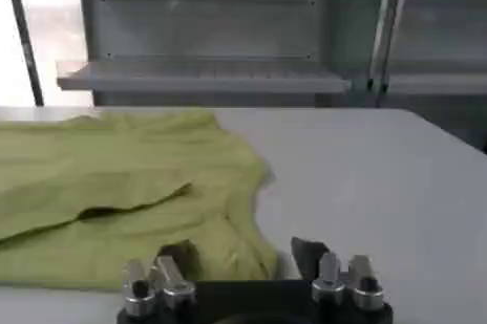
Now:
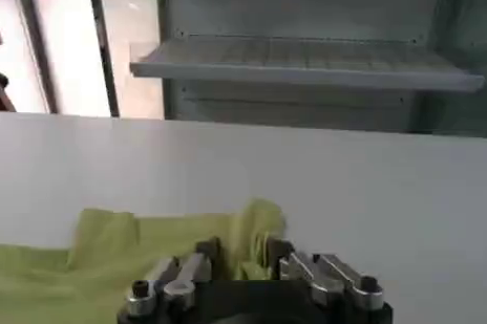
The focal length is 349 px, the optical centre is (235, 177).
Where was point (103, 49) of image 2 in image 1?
[30, 68]
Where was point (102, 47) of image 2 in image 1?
[29, 66]
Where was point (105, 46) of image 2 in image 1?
[32, 65]
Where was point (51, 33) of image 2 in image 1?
out of view
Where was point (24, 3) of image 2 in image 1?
out of view
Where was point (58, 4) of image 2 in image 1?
out of view
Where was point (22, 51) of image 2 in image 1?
out of view
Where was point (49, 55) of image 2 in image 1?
out of view
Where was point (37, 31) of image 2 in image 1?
out of view
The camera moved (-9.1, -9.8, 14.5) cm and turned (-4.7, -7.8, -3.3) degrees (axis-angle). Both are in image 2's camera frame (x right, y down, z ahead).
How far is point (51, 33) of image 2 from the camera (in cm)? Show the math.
In image 1: out of view, so can't triangulate
Depth by eye: about 156.2 cm
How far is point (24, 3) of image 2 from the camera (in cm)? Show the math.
In image 1: out of view, so can't triangulate
Depth by eye: about 149.1 cm
